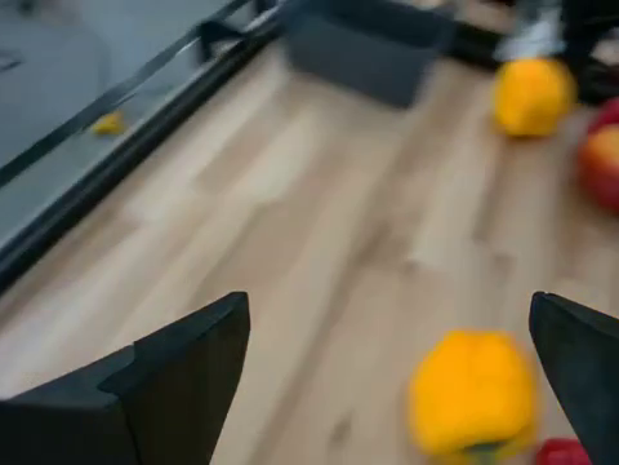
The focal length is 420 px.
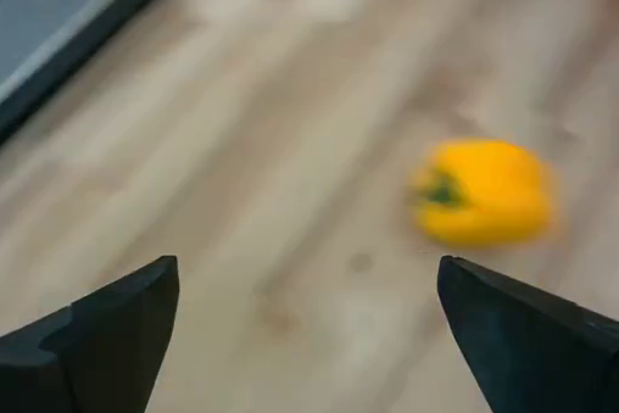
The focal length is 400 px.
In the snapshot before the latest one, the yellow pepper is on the right.
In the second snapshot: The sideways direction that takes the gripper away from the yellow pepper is left.
